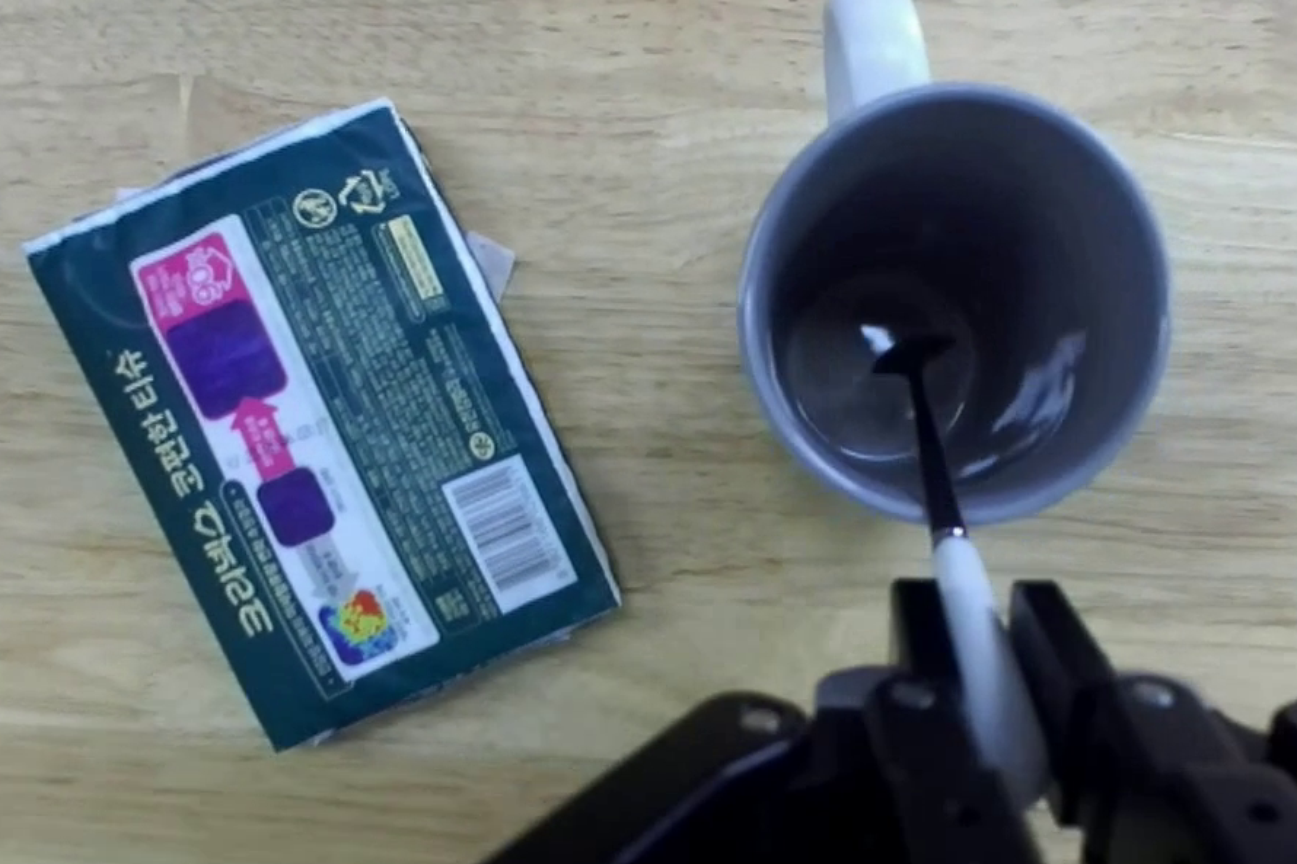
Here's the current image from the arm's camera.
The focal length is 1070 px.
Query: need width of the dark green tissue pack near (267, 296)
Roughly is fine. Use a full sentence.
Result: The real-world width of the dark green tissue pack near (267, 296) is close to 109 millimetres.
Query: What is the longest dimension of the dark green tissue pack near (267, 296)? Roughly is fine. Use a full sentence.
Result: The actual length of the dark green tissue pack near (267, 296) is close to 159 millimetres.
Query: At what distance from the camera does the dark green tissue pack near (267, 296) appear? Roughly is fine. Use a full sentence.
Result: The depth of the dark green tissue pack near (267, 296) is 293 millimetres.
